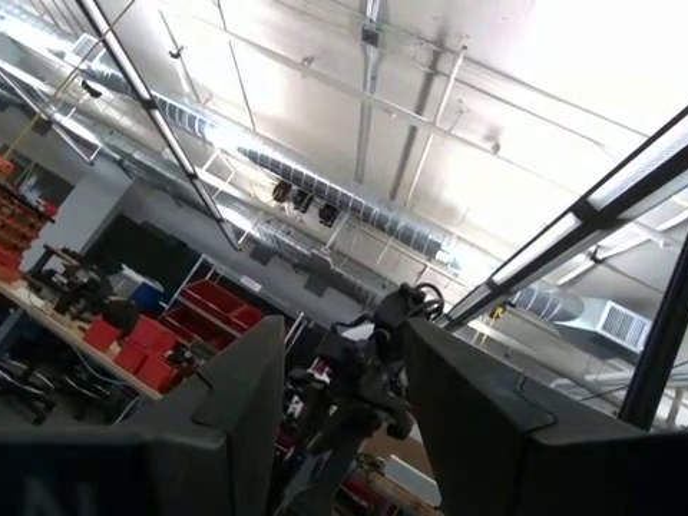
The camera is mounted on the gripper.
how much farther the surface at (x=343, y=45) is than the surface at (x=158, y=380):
0.7 m
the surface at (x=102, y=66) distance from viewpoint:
4.1 m
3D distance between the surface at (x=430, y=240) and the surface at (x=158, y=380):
2.6 m
